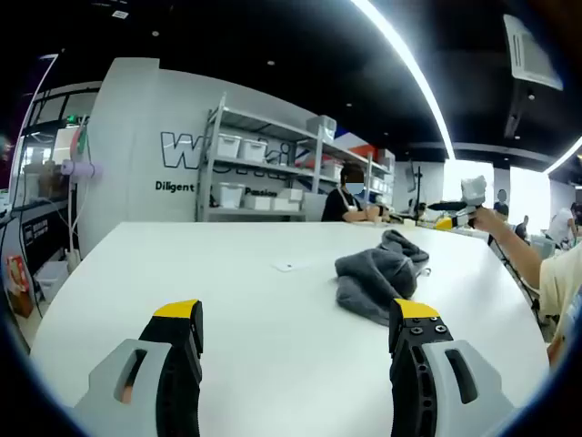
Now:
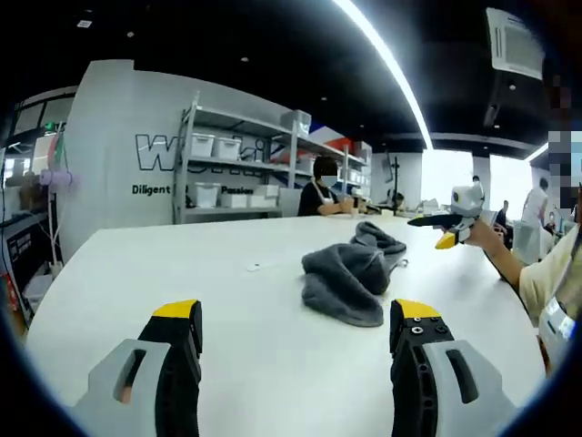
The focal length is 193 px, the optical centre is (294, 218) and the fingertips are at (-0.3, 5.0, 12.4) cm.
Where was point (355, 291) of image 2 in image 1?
[387, 294]
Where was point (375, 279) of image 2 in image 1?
[404, 284]
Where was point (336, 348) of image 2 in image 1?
[360, 347]
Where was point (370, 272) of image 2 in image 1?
[400, 277]
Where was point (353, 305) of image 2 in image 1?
[385, 307]
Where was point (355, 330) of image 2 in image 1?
[383, 330]
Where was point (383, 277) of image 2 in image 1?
[411, 282]
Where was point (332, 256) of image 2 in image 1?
[366, 260]
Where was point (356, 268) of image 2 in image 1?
[388, 272]
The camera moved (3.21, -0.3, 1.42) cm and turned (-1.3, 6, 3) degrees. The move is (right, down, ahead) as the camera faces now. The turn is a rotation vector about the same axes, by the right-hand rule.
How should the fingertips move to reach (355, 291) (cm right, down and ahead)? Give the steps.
Match in image 1: (387, 294)
Lens distortion: too large to triangulate
Depth ≈ 25.3 cm
Right of the camera ≈ 8.7 cm
Down from the camera ≈ 10.5 cm
From the fingertips = (right, down, depth) − fingertips = (8.7, 10.5, 25.3) − (-0.3, 5.0, 12.4) = (9.0, 5.5, 12.9) cm
Would closing now pinch that exact spot? no
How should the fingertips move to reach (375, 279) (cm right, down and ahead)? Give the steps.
Match in image 1: (404, 284)
Lens distortion: too large to triangulate
Depth ≈ 29.5 cm
Right of the camera ≈ 13.7 cm
Down from the camera ≈ 10.5 cm
From the fingertips = (right, down, depth) − fingertips = (13.7, 10.5, 29.5) − (-0.3, 5.0, 12.4) = (14.0, 5.5, 17.1) cm
Would closing now pinch that exact spot? no
